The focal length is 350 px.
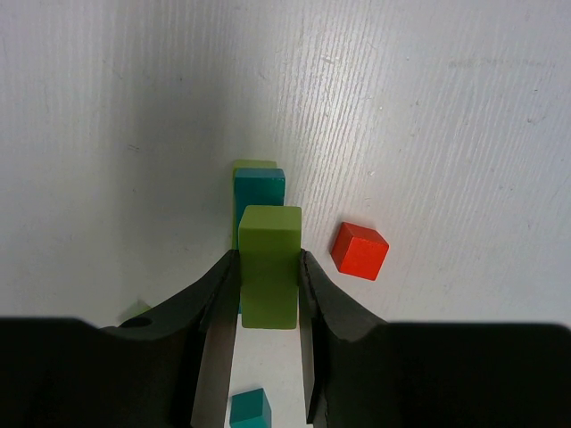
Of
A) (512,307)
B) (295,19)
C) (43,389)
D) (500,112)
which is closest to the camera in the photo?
(43,389)

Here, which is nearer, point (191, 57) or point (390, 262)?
point (191, 57)

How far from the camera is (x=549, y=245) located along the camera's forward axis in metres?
0.244

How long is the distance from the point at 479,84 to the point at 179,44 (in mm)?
173

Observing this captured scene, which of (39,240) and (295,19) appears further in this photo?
(39,240)

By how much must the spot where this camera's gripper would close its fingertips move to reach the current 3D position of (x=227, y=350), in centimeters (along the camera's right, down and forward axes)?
(-1.2, 2.5, -4.0)

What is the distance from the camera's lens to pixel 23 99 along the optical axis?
7.55 inches

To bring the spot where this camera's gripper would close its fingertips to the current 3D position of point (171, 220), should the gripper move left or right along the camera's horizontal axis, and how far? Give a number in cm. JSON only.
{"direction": "left", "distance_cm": 6.6}

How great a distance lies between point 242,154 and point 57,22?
0.117 metres

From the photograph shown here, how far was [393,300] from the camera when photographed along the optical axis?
25.1 centimetres

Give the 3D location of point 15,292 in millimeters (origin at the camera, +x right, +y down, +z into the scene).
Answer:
(-180, 49, 230)

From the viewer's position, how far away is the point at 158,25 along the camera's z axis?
184 millimetres

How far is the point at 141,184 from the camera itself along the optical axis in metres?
0.211

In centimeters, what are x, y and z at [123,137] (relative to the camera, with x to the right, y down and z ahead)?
(-9.4, -4.7, 20.2)

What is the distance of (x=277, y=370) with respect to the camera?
0.870ft

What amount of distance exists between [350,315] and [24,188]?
0.218 metres

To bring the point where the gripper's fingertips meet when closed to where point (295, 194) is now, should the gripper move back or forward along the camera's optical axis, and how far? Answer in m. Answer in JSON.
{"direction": "forward", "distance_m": 0.071}

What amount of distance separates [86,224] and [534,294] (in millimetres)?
317

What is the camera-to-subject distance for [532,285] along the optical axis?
254mm

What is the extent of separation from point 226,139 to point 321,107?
5.9 centimetres

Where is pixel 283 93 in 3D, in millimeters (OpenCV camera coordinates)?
(-1, -72, 199)

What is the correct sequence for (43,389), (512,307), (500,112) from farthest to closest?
(512,307)
(500,112)
(43,389)

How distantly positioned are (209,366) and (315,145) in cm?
15.6

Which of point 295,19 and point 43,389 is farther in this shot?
point 295,19

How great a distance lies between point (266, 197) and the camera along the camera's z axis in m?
0.171

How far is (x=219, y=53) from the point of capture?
0.624 feet

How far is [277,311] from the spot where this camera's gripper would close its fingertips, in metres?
0.024
